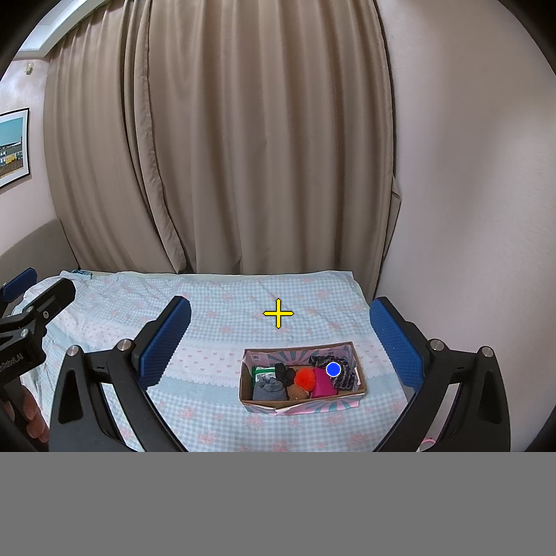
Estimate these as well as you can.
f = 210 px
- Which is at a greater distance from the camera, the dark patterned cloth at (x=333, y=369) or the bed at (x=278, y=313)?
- the bed
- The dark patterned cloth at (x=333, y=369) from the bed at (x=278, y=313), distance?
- about 12.9 inches
